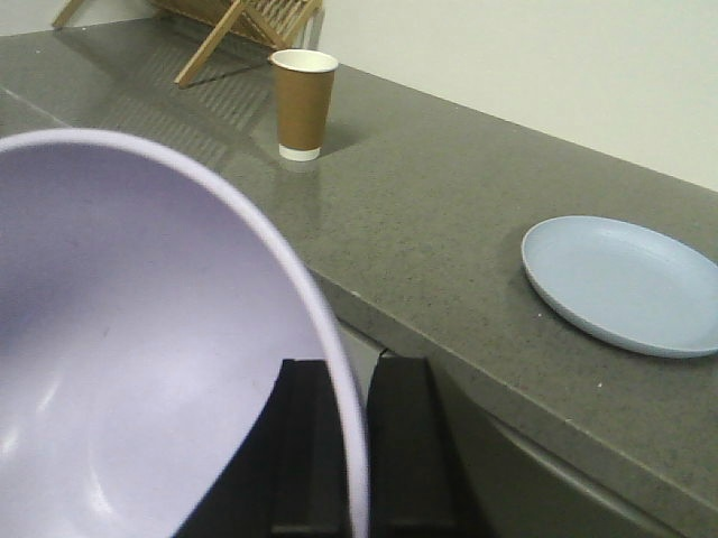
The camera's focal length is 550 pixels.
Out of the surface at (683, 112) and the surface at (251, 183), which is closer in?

the surface at (251, 183)

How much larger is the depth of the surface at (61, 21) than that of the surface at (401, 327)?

~64.8 cm

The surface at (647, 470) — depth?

~41.7 cm

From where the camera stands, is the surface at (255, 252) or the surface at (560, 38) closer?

the surface at (255, 252)

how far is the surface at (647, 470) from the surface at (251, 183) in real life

~52.5 cm

